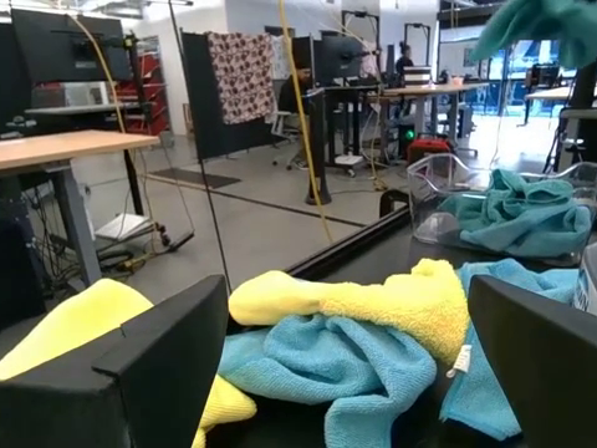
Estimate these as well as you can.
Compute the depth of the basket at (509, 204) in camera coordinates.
0.56 m.
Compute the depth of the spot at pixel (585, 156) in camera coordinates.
1.08 m.
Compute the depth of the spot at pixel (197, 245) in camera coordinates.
2.87 m.
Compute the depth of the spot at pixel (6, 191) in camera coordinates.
2.19 m.
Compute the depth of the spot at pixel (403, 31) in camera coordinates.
4.82 m.
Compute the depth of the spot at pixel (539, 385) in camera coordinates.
0.08 m.
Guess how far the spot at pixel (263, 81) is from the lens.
5.34 m.
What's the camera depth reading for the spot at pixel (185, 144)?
5.50 m.
